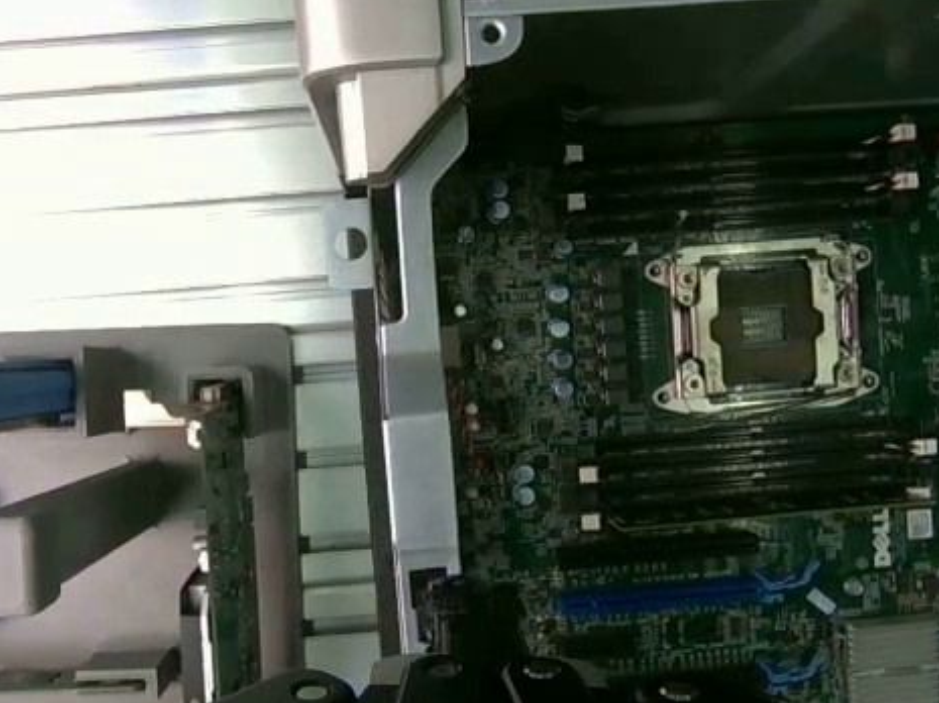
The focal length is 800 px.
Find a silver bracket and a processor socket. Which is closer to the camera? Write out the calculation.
Silver bracket: at (348, 231), depth ≈ 21.6 cm
Processor socket: at (762, 310), depth ≈ 34.8 cm
Comparison: 21.6 < 34.8
Closer: silver bracket
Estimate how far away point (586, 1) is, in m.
0.200
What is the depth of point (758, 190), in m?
0.347
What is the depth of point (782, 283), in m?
0.348
